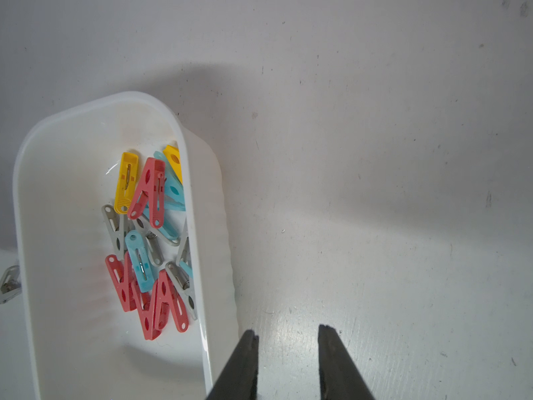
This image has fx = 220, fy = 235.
Question: What is the forward (approach-axis) distance from the jaw tips to the white storage box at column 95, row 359? Answer in a sentence.
Answer: That'd be 6.1 centimeters.

Question: The light blue clothespin at column 146, row 274 — how far ahead of the fingertips along the approach axis? Tell me briefly.
Answer: Something like 9.4 centimeters.

Question: What's the distance to the red clothespin at column 150, row 186 from the camera position? Answer in a sentence.
Answer: Its depth is about 19.4 centimeters.

Question: which direction should the robot hand go, and how much, to face the red clothespin at column 150, row 186 straight on
Tell me briefly.
Answer: About 10.4 centimeters to the left and 1.3 centimeters up.

Question: distance left right from fingers to the light blue clothespin at column 146, row 274? Tell me briefly.
Answer: 11.3 centimeters to the left.

Question: distance left right from fingers to the white storage box? Tell me briefly.
Answer: For the white storage box: 16.0 centimeters to the left.

